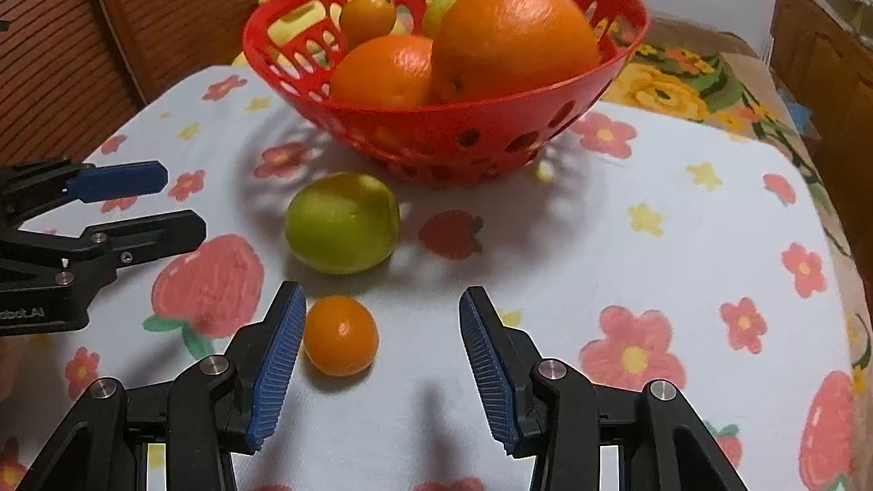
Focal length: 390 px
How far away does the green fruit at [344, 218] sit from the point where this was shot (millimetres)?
It's roughly 173 mm from the lens.

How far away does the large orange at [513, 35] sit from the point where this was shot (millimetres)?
It's roughly 142 mm from the lens.

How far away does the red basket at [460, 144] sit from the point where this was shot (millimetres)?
It's roughly 168 mm from the lens.

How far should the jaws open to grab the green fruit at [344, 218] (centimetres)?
Somewhere near 5.4 cm.

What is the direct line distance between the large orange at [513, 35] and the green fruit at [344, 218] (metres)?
roughly 0.106 m

